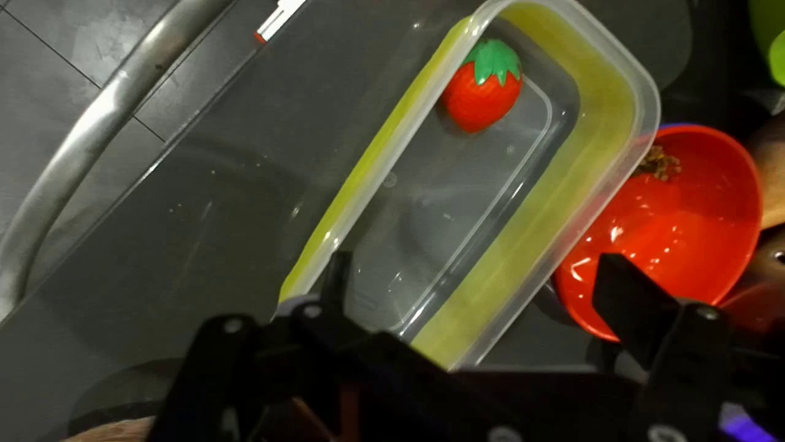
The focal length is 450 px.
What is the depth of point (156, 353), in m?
0.293
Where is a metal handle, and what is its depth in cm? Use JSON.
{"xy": [159, 56], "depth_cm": 30.1}
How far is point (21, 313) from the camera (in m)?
0.264
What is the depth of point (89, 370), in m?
0.287
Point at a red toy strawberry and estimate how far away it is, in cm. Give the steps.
Location: (481, 93)
Edge pixels: (459, 125), (512, 49)
Span in pixels = √((512 − 459)² + (125 − 49)²) = 93 px
Real span ≈ 5.1 cm
Depth = focal length × real span / span in pixels = 450 × 5.1 / 93 = 24.7 cm
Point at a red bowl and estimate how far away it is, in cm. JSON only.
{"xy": [679, 223], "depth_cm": 31.9}
